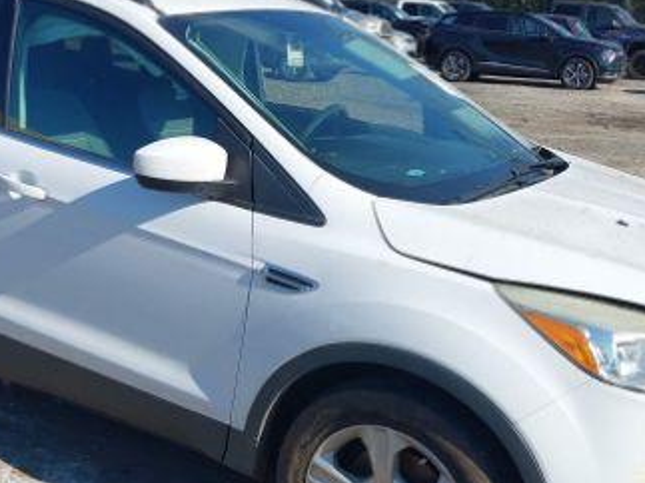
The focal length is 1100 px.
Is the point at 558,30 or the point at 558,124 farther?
the point at 558,30

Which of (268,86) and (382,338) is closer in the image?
(382,338)

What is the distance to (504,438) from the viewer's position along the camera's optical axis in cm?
298

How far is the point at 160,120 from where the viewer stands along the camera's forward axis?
3.60m

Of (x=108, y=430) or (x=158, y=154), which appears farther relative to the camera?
(x=108, y=430)

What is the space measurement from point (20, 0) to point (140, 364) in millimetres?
1413

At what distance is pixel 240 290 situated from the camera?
3.33 meters

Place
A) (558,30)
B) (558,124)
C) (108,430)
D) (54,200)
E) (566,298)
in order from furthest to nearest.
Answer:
(558,30), (558,124), (108,430), (54,200), (566,298)

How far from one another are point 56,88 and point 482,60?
20934mm

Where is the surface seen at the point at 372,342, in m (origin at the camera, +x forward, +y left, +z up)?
(3.09, -0.14, -0.28)

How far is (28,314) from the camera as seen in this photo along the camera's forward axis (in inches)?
150

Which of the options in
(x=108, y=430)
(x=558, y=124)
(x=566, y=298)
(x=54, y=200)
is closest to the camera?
(x=566, y=298)

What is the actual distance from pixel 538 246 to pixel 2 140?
6.24 ft

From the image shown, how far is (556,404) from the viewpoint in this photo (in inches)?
115

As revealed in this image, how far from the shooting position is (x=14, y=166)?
3768mm

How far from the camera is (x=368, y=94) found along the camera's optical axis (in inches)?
162

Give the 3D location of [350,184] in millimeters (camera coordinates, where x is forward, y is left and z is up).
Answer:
(3321, -81, 169)

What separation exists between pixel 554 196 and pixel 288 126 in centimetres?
91

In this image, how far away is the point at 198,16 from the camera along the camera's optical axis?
12.5 ft

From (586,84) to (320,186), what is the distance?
2138cm

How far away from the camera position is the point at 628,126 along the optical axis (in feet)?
55.5

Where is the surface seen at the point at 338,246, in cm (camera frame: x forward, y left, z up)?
(319, -4, -2)

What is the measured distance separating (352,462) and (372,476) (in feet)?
0.31
